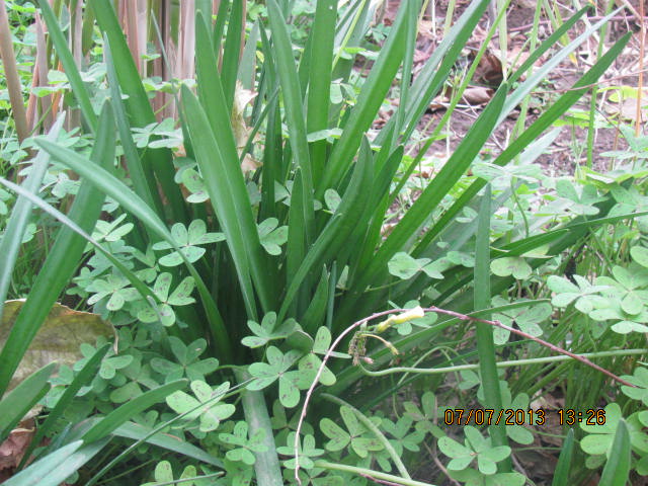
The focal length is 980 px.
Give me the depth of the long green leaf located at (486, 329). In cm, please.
62.5 cm
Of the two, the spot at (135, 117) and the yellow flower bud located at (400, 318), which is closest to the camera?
The yellow flower bud located at (400, 318)
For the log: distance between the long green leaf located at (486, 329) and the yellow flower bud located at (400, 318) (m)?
0.063 m
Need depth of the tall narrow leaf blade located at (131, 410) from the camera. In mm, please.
584 mm
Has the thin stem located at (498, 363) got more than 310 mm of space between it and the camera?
Yes
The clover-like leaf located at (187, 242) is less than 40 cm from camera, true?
No
